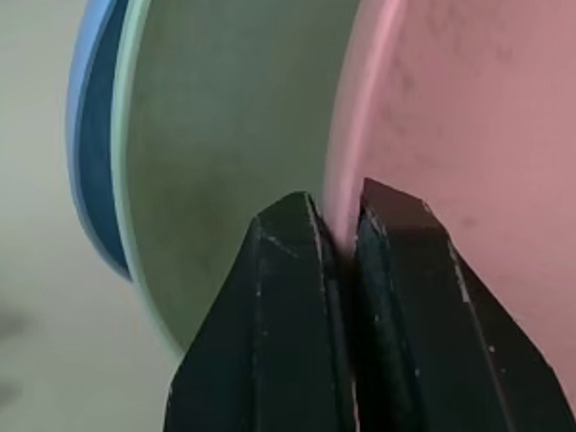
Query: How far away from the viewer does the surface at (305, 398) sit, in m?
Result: Roughly 0.063m from the viewpoint.
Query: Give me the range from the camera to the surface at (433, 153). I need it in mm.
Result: I'd estimate 107mm.
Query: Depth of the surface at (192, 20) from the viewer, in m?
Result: 0.125m, roughly.
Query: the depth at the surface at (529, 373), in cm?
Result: 6.8cm from the camera.
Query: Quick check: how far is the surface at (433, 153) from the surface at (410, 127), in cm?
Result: About 0.7cm, straight-line.
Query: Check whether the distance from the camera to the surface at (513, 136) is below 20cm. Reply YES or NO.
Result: YES
